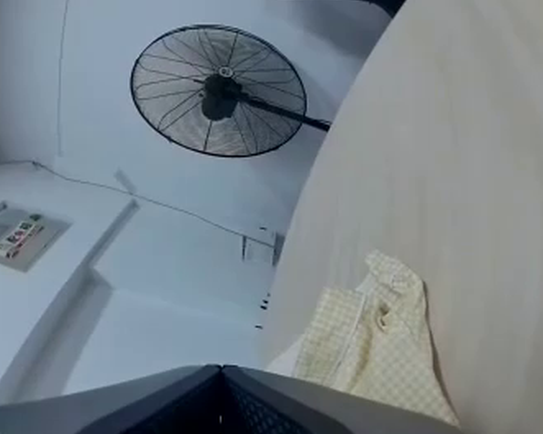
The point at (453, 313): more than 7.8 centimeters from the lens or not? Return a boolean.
True

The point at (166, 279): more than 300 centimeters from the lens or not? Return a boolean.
False

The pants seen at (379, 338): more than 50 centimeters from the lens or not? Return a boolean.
False

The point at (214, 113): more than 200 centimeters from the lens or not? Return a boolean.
False

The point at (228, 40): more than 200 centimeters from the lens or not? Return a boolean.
False

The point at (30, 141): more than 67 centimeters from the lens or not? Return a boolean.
True

